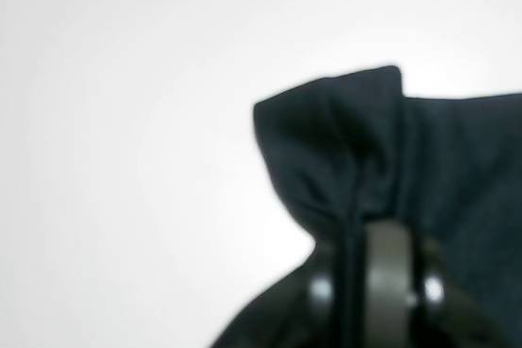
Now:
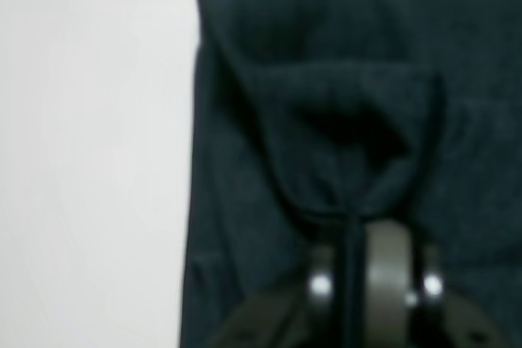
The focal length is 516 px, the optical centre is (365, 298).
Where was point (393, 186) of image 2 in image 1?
moved
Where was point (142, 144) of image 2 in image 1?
out of view
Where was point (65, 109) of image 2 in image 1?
out of view
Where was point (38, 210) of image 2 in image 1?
out of view
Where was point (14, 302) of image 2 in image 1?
out of view
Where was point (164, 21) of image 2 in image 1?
out of view
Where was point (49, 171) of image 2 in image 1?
out of view
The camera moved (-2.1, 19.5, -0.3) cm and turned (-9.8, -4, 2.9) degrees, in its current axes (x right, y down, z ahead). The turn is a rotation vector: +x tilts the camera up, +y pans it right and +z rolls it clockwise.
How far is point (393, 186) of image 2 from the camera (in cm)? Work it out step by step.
In image 1: it moved, so can't triangulate
Depth by eye: about 12.4 cm
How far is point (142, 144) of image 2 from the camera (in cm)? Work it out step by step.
In image 1: out of view, so can't triangulate
Depth by eye: about 13.2 cm
